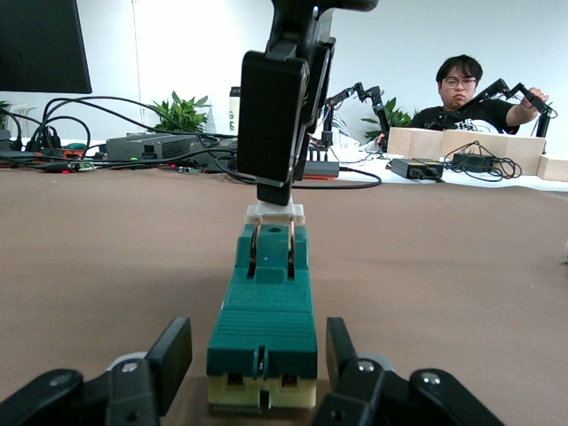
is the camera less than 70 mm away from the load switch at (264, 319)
no

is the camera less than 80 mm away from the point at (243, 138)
no

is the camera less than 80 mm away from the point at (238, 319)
no

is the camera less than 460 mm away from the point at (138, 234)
yes

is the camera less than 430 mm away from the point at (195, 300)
yes

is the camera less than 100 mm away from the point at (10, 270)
no

